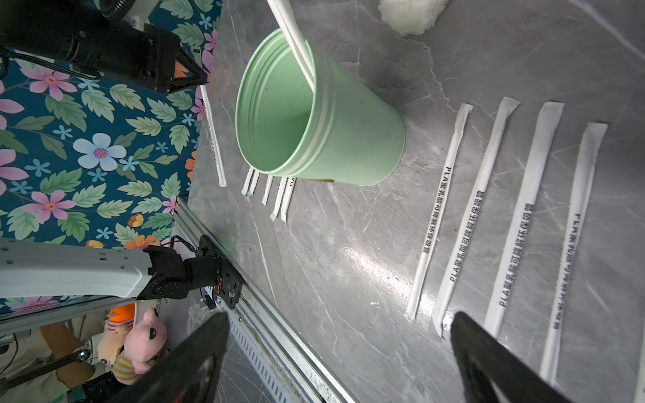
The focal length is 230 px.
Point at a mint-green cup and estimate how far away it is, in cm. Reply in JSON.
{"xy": [330, 135], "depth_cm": 16.9}
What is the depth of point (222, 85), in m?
0.558
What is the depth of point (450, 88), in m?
0.243
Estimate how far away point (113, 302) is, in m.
0.380
